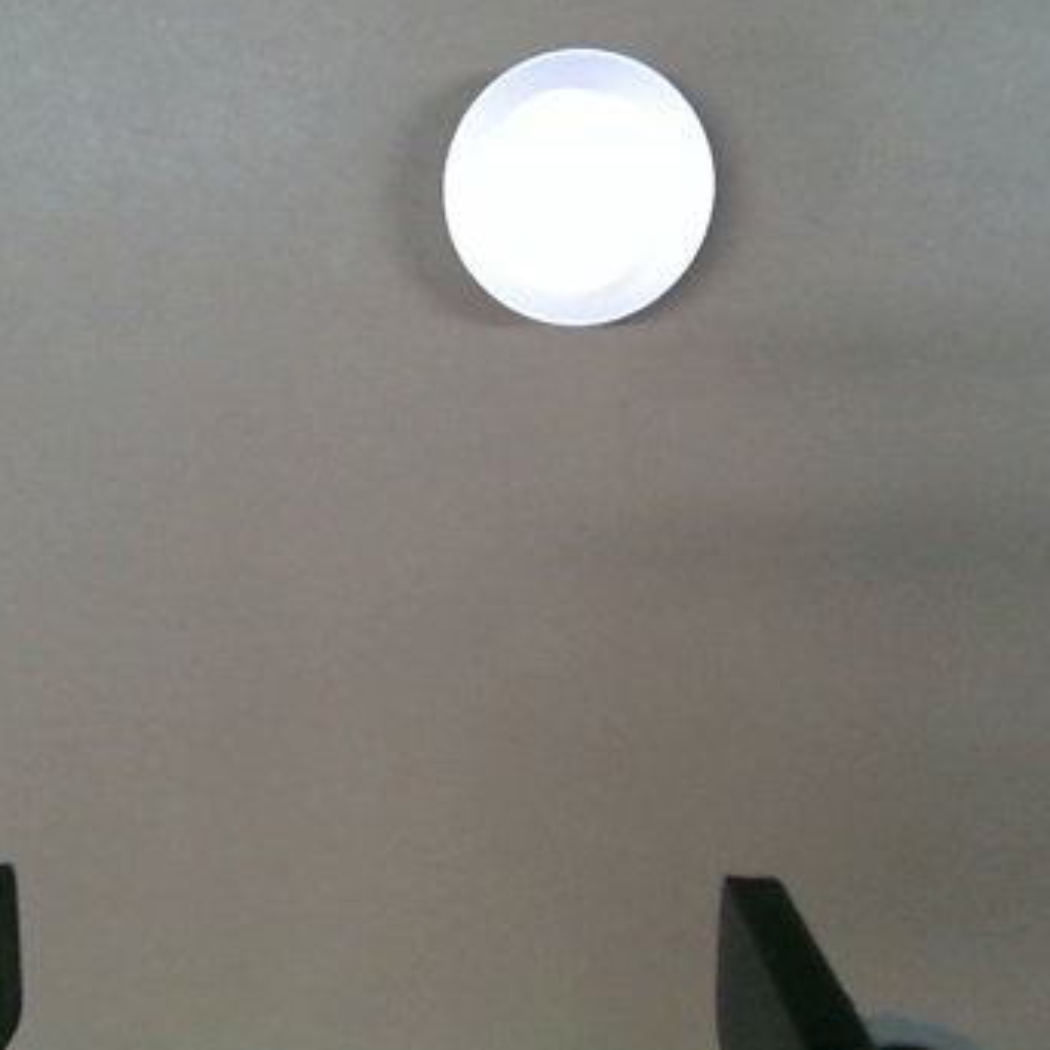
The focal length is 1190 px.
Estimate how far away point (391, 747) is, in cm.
63.6
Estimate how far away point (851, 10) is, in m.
0.547
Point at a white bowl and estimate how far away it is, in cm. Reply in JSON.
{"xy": [581, 167], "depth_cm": 56.3}
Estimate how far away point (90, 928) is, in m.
0.669
